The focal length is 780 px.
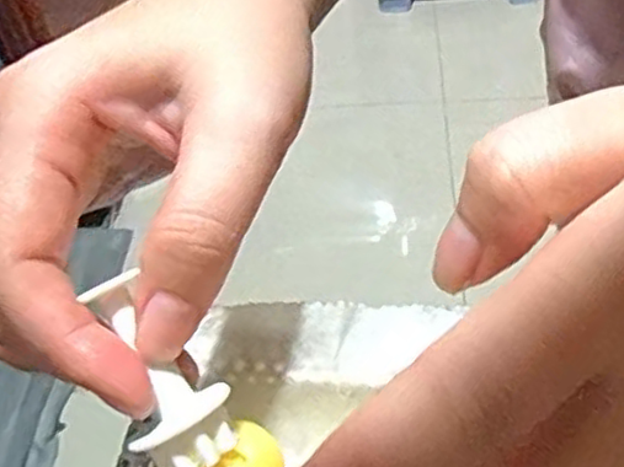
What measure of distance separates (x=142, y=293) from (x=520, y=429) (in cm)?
10.4

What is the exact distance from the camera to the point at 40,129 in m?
0.18

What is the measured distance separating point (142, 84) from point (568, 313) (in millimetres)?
118

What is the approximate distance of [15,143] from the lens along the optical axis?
18.3 cm

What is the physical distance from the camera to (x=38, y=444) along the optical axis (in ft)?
3.75

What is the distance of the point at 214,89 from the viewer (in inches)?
7.44

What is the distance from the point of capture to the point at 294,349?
22.1cm

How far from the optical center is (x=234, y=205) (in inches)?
7.16

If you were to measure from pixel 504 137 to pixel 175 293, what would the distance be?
84 millimetres

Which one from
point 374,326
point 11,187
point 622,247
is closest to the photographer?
point 622,247

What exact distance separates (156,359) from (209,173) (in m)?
0.04

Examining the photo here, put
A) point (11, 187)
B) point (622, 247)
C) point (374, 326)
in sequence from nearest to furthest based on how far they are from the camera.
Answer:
point (622, 247), point (11, 187), point (374, 326)

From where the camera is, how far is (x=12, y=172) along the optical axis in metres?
0.18

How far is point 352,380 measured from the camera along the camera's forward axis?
215 millimetres

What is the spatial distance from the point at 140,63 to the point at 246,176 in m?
0.04

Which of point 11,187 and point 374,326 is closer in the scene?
point 11,187

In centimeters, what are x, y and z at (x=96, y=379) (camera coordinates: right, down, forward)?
(-4.6, 3.2, 17.8)

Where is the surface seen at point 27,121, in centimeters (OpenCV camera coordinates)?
(-6.2, -2.5, 18.4)

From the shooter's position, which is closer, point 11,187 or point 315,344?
point 11,187

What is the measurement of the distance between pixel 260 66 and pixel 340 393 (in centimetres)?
8.9

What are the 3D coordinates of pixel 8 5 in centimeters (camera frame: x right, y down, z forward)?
(-40.7, -31.2, 112.1)

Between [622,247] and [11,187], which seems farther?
[11,187]

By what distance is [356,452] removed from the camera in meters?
0.10
